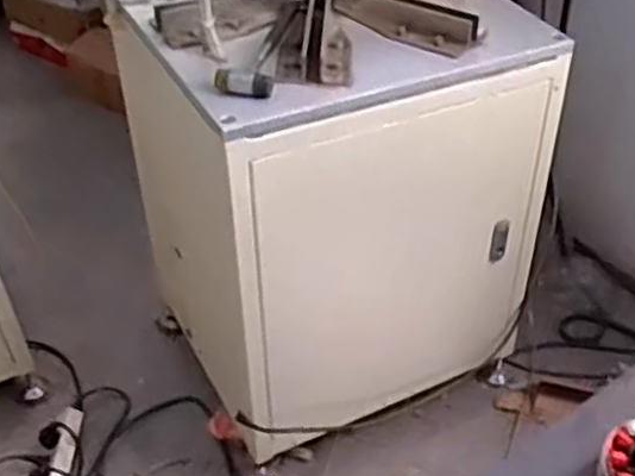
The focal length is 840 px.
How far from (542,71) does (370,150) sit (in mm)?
290

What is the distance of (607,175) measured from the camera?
6.058 ft

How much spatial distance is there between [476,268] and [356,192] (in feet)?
1.06

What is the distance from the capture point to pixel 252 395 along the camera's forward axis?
1325 mm

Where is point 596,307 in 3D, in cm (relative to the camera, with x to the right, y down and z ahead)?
(60.6, 15.1, 178.9)

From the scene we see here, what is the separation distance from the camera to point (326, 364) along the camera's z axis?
1.38m

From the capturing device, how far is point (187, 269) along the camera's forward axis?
4.809 feet

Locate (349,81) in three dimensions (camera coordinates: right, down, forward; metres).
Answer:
(0.042, -0.202, 1.100)

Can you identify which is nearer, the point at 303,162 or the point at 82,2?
the point at 303,162

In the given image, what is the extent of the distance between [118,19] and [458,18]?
1.640 ft

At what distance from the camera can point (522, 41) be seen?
46.92 inches

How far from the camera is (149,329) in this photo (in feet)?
6.01

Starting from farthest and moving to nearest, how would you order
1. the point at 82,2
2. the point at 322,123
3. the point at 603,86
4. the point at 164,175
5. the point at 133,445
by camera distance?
the point at 82,2
the point at 603,86
the point at 133,445
the point at 164,175
the point at 322,123

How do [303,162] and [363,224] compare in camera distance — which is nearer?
[303,162]

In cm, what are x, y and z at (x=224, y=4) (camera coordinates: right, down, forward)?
(-13.3, -33.6, 124.6)

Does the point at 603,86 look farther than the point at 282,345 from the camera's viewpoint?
Yes

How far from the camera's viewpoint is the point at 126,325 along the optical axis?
1.79 metres

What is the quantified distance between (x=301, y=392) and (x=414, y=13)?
0.62m

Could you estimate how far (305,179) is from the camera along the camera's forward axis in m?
1.10

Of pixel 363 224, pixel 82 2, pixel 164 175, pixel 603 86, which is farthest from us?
pixel 82 2

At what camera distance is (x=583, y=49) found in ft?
5.76

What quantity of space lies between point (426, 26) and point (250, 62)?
246mm

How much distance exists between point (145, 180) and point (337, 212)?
45.6cm
